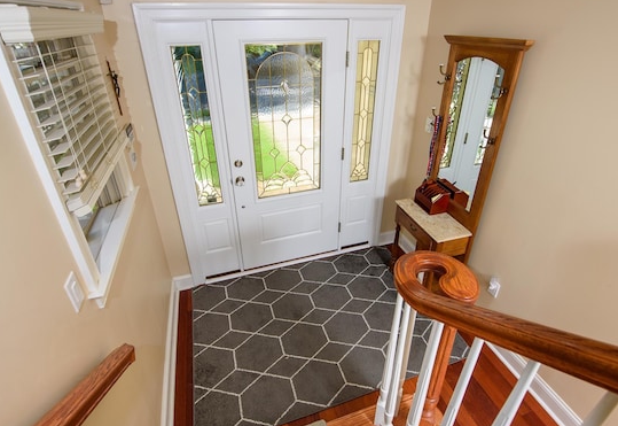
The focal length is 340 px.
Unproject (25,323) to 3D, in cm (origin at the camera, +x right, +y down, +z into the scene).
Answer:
(-66, 26, 80)

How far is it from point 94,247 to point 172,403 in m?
1.16

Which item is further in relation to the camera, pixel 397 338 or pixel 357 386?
pixel 357 386

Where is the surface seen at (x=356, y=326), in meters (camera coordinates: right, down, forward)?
(0.35, 0.84, 2.55)

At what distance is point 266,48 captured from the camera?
90.0 inches

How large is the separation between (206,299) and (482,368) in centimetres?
208

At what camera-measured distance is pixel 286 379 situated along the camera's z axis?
219 centimetres

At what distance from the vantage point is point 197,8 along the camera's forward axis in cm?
203

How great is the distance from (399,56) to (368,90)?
328 millimetres

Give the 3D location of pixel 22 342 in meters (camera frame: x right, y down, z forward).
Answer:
(-0.65, 0.29, 0.78)

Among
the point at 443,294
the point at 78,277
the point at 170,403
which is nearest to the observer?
the point at 443,294

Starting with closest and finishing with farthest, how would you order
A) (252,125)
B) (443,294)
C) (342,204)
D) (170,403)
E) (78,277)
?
(443,294) < (78,277) < (170,403) < (252,125) < (342,204)

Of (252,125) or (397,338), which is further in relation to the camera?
(252,125)

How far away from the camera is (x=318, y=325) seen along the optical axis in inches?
101

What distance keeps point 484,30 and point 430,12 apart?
2.03ft

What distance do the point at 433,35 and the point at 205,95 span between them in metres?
1.72

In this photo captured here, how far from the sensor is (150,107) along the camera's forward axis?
2.22 metres

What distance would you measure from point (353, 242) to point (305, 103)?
1446 millimetres

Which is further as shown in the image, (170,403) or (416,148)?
(416,148)

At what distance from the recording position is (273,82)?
7.87 ft

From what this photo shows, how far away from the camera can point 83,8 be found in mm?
1525

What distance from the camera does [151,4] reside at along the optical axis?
1.94 meters

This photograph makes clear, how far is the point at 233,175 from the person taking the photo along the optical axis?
260 centimetres
